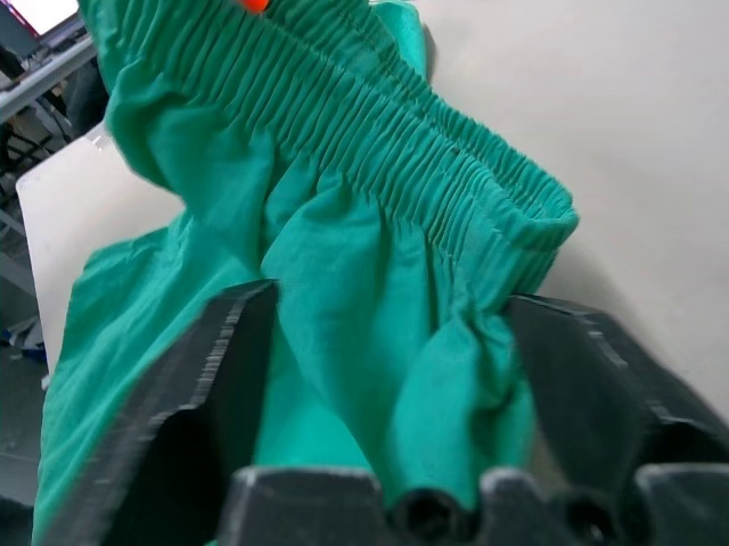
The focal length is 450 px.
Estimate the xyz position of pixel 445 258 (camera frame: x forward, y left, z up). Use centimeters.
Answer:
(12.3, -2.3, 0.2)

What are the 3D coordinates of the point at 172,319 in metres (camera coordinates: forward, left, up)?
(0.225, 0.094, -0.026)

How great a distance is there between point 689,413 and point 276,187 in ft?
0.371

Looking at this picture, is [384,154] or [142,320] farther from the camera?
[142,320]

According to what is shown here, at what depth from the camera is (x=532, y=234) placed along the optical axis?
105mm

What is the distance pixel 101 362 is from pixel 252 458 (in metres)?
0.184

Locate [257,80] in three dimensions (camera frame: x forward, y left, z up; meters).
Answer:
(0.126, 0.029, 0.053)

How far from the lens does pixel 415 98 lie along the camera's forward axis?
133 millimetres

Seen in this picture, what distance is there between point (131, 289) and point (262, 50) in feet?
0.592

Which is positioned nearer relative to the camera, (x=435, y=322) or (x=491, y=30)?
(x=435, y=322)

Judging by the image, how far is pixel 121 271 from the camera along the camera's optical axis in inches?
10.16

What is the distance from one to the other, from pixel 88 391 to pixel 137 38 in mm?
172

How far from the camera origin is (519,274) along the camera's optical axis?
4.23 inches

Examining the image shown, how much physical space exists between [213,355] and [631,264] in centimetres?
12.5

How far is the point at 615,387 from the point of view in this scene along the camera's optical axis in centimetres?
6.4

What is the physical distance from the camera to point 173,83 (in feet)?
0.411

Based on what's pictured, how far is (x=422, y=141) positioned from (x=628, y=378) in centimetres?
8.6

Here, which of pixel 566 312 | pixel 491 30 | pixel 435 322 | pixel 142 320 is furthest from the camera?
pixel 491 30

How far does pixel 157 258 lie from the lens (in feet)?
0.846

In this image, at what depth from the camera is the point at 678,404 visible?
2.42 inches

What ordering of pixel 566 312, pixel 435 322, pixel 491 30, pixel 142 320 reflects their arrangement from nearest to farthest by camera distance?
pixel 566 312 < pixel 435 322 < pixel 142 320 < pixel 491 30

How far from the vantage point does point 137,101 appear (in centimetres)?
12.5

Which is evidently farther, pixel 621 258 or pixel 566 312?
pixel 621 258
